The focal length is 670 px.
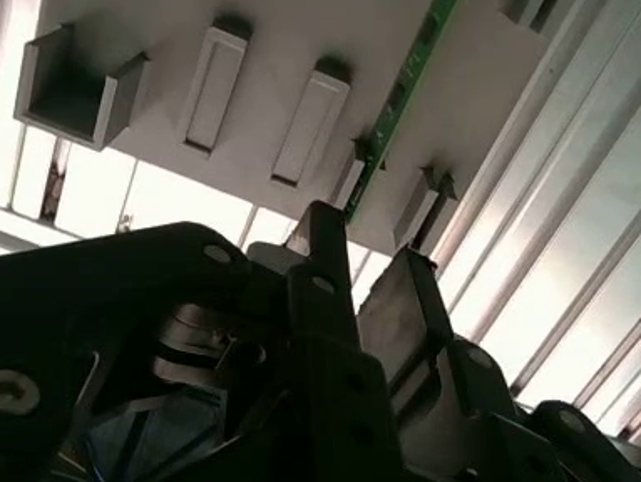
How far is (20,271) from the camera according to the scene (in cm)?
8.9

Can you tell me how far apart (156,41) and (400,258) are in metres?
0.191

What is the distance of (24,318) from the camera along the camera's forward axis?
8.2 cm

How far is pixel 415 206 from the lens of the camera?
0.310 m

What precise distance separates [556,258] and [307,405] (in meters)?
0.288

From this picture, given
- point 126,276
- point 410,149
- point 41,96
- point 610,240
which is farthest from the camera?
point 610,240

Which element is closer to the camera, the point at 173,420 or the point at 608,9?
the point at 608,9

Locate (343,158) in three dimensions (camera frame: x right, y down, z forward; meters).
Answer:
(0.011, -0.039, 0.317)

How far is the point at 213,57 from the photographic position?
0.954 feet

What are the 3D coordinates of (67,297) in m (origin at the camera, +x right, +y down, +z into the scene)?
(-0.034, 0.008, 0.089)

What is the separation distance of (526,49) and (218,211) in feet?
0.537

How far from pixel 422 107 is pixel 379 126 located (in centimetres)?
2.2

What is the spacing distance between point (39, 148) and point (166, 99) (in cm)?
7.5

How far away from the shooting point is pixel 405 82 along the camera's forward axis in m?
0.292

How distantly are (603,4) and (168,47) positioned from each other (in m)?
0.188

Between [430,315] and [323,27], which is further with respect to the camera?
[323,27]

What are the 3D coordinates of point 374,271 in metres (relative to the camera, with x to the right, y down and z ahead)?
(0.028, 0.017, 0.354)

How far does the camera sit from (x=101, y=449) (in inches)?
57.75

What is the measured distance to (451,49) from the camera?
294 millimetres

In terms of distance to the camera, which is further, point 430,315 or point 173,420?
point 173,420

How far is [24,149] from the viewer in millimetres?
332

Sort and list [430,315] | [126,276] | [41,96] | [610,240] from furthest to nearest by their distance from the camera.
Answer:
[610,240], [41,96], [430,315], [126,276]

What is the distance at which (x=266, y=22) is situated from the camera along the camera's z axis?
29.2 cm
